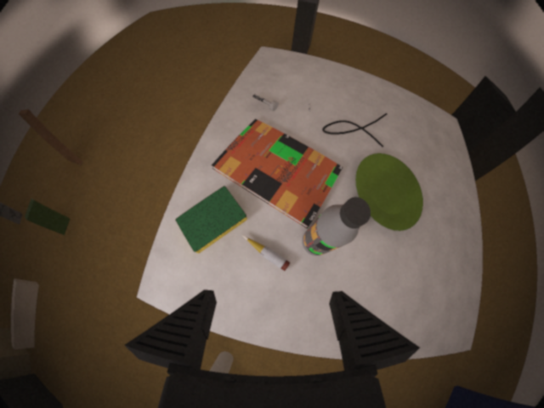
The camera sees the book at 279,171 at a depth of 37.6 centimetres.
From where the picture was taken, the bottle at 336,226 is about 21.5 centimetres away.
Straight-line distance, the marker at 269,254 to the bolt at 272,104: 32.1 centimetres.
The sponge at 211,219 has a depth from the camera of 32.6 centimetres.
